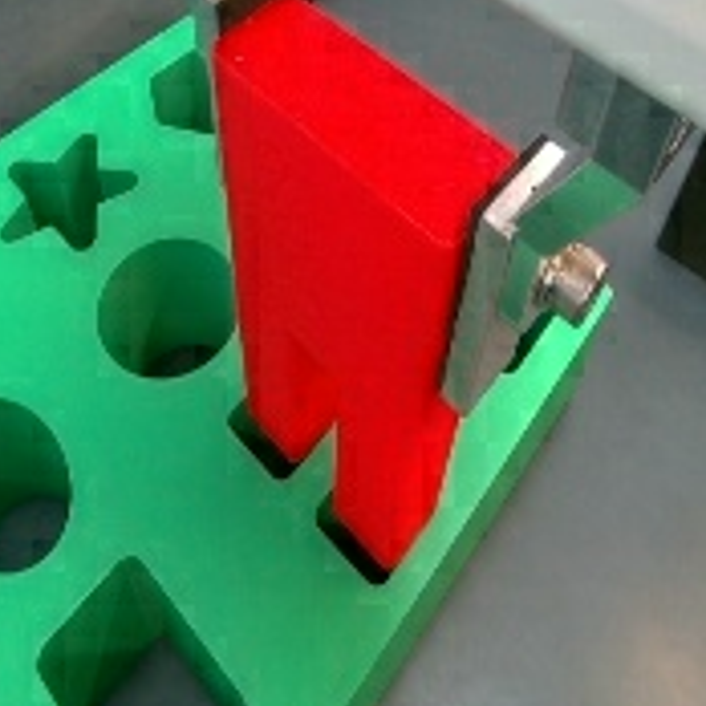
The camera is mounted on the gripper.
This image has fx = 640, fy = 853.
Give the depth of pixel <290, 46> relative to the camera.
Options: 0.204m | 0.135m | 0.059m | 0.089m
0.135m

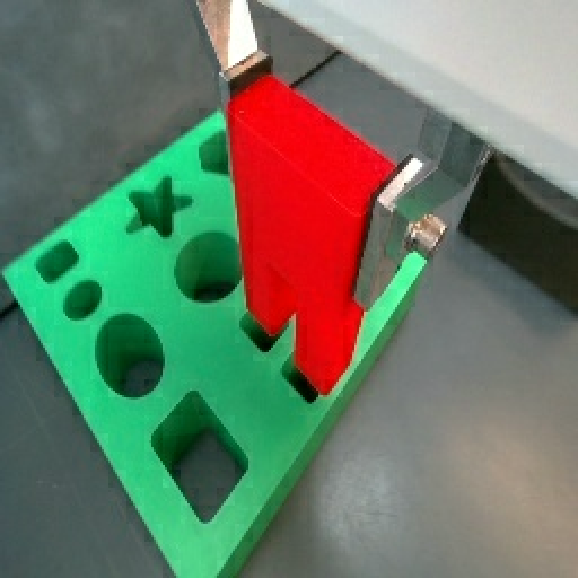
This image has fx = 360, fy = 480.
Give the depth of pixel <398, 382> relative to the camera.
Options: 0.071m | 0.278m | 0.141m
0.278m

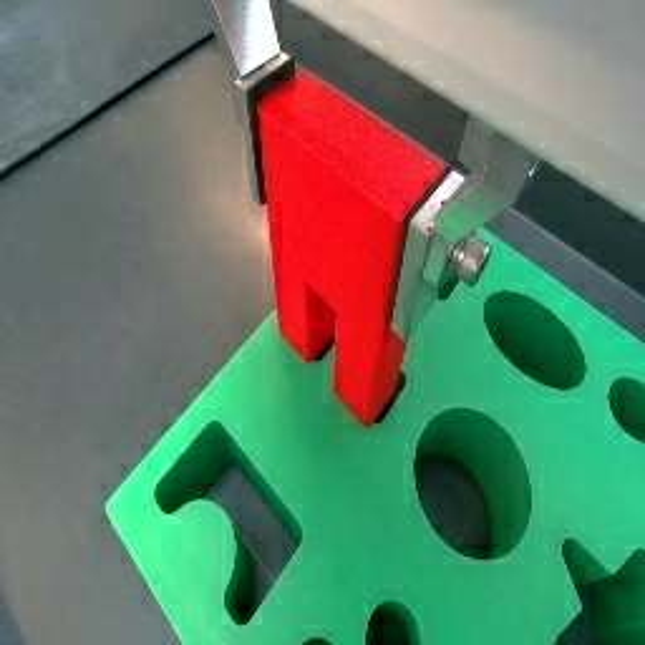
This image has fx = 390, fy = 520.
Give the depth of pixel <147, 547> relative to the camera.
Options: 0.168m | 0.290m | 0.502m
0.168m

